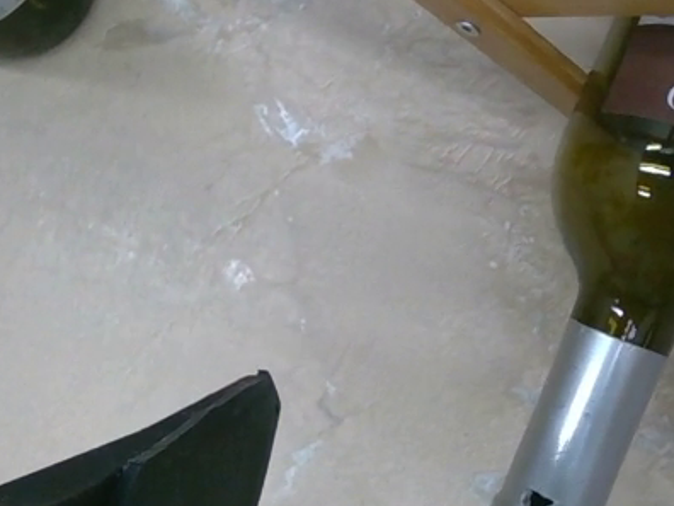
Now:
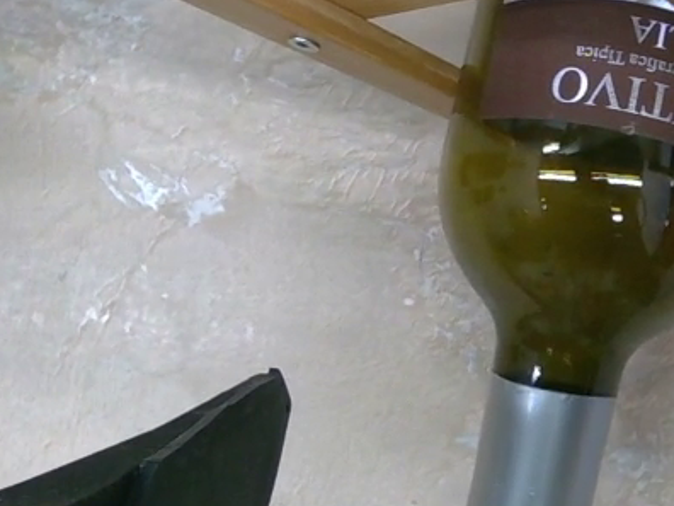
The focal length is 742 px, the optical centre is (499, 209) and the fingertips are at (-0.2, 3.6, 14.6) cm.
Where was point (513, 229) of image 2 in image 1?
[611, 206]
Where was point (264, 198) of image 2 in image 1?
[387, 153]
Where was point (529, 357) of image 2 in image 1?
[606, 304]
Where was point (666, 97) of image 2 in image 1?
out of view
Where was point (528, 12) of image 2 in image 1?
[657, 35]
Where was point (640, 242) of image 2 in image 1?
out of view
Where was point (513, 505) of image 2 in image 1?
[569, 424]
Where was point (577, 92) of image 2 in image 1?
out of view
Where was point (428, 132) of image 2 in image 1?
[536, 123]
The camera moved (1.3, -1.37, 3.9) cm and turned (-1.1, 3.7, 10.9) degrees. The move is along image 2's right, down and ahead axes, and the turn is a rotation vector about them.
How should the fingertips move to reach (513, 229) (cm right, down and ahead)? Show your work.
Match in image 1: (611, 206)
Lens distortion: small
Without the rotation = (611, 206) rotated by (1.1, -3.7, -10.9) degrees = (559, 175)
Parallax in y = 175 - 229 = -54 px
Pixels from centre = 175 - 209 = -34 px
Depth = (focal length * move down - pixels from centre * move ahead) / parallax = (742 * (-1.37) - (-34) * 3.9) / (-54) = (-1016.54 - (-132.6)) / (-54) = -883.94 / (-54) = 16.4 cm
Right of the camera = (x - centre x) * depth / focal length = (513 - 499) * 16.4 / 742 = 0.3 cm
Down from the camera = (y - centre y) * depth / focal length = (229 - 209) * 16.4 / 742 = 0.4 cm
From the fingertips = (right, down, depth) - fingertips = (0.3, 0.4, 16.4) - (-0.2, 3.6, 14.6) = (0.5, -3.2, 1.8) cm
Between the fingers? no
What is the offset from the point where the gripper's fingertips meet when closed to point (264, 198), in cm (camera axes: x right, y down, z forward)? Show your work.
Match in image 1: (387, 153)
Lens distortion: small
Without the rotation = (387, 153) rotated by (1.1, -3.7, -10.9) degrees = (327, 165)
Parallax in x = 327 - 264 = 63 px
Pixels from centre = 327 - 499 = -172 px
Depth = (focal length * move right - pixels from centre * move ahead) / parallax = (742 * 1.3 - (-172) * 3.9) / 63 = (964.6 - (-670.8)) / 63 = 1635.4 / 63 = 26.0 cm
Right of the camera = (x - centre x) * depth / focal length = (264 - 499) * 26.0 / 742 = -8.2 cm
Down from the camera = (y - centre y) * depth / focal length = (198 - 209) * 26.0 / 742 = -0.4 cm
From the fingertips = (right, down, depth) - fingertips = (-8.2, -0.4, 26.0) - (-0.2, 3.6, 14.6) = (-8.0, -4.0, 11.4) cm
Between the fingers? no
